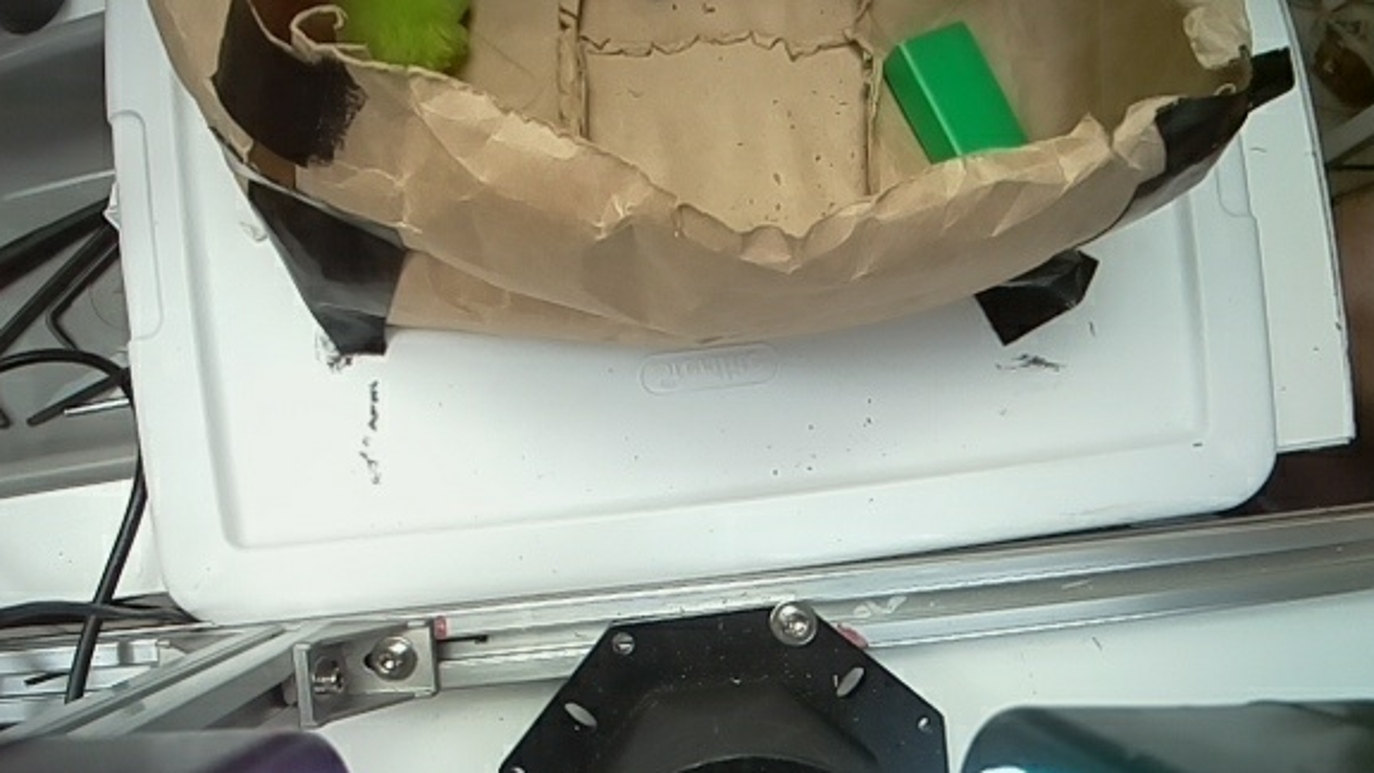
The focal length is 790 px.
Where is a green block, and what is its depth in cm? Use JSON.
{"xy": [948, 91], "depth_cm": 27.1}
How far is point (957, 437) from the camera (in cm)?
29.2
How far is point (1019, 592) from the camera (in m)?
0.290
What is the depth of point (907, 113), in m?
0.281
